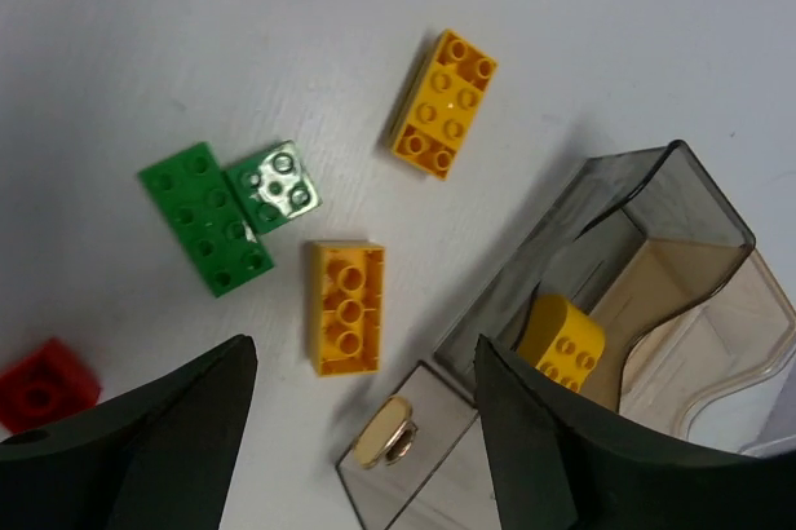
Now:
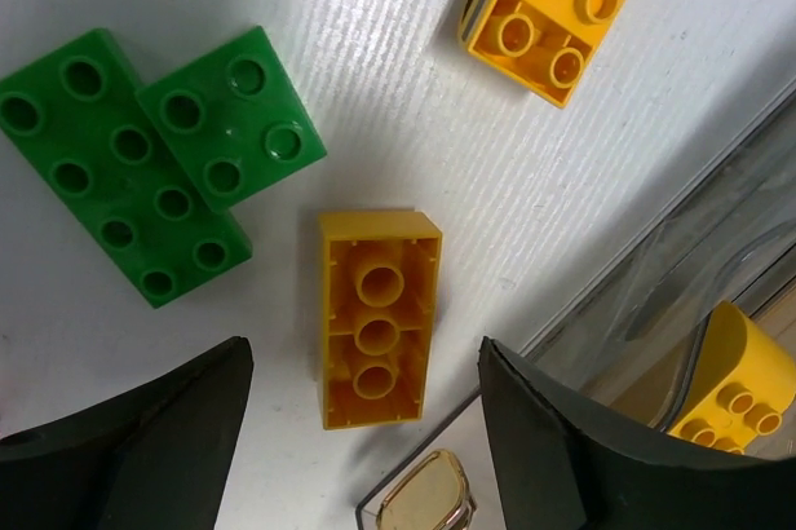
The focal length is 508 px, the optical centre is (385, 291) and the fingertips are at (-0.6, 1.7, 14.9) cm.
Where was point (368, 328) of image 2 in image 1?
[345, 307]
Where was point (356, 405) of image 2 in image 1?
[338, 359]
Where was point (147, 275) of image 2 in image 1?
[217, 274]
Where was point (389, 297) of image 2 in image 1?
[357, 287]
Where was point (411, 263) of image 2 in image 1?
[369, 267]
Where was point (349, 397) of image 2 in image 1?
[334, 353]
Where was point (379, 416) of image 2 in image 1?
[352, 368]
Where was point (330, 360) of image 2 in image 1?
[323, 327]
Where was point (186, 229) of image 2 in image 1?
[241, 246]
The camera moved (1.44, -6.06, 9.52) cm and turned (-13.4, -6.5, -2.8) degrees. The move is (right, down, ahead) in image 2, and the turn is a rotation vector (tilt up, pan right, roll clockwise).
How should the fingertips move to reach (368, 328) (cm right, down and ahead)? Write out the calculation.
Same point in image 1: (345, 307)
Lens distortion: small
Without the rotation = (345, 307) rotated by (13.4, 6.5, 2.8) degrees = (405, 186)
Shift in y = 186 - 328 = -142 px
Pixels from centre = 186 - 291 = -105 px
Depth = (focal length * move down - pixels from centre * move ahead) / shift = (508 * (-6.06) - (-105) * 9.52) / (-142) = (-3078.48 - (-999.6)) / (-142) = -2078.88 / (-142) = 14.6 cm
Right of the camera = (x - centre x) * depth / focal length = (368 - 385) * 14.6 / 508 = -0.5 cm
Down from the camera = (y - centre y) * depth / focal length = (328 - 291) * 14.6 / 508 = 1.1 cm
From the fingertips = (right, down, depth) - fingertips = (-0.5, 1.1, 14.6) - (-0.6, 1.7, 14.9) = (0.1, -0.6, -0.3) cm
Between the fingers? yes
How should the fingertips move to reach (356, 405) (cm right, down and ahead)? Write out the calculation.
Same point in image 1: (338, 359)
Lens distortion: small
Without the rotation = (338, 359) rotated by (13.4, 6.5, 2.8) degrees = (396, 239)
Shift in y = 239 - 405 = -166 px
Pixels from centre = 239 - 291 = -52 px
Depth = (focal length * move down - pixels from centre * move ahead) / shift = (508 * (-6.06) - (-52) * 9.52) / (-166) = (-3078.48 - (-495.04)) / (-166) = -2583.44 / (-166) = 15.6 cm
Right of the camera = (x - centre x) * depth / focal length = (356 - 385) * 15.6 / 508 = -0.9 cm
Down from the camera = (y - centre y) * depth / focal length = (405 - 291) * 15.6 / 508 = 3.5 cm
From the fingertips = (right, down, depth) - fingertips = (-0.9, 3.5, 15.6) - (-0.6, 1.7, 14.9) = (-0.3, 1.8, 0.7) cm
Between the fingers? maybe
